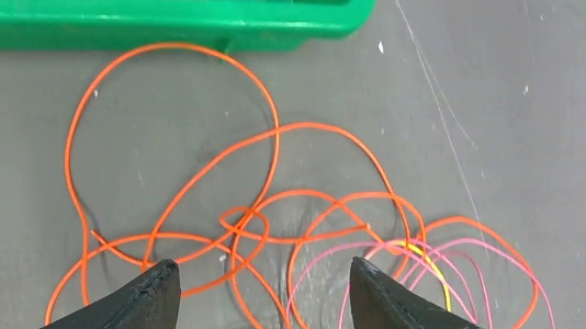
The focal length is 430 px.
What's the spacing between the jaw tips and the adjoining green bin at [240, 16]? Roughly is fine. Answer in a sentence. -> Distance from the claw tips to the adjoining green bin is estimated at 10 cm.
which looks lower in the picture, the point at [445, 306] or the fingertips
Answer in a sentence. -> In the picture, the point at [445, 306] appears lower than the fingertips.
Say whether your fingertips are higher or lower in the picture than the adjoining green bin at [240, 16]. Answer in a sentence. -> The fingertips are lower in the picture.
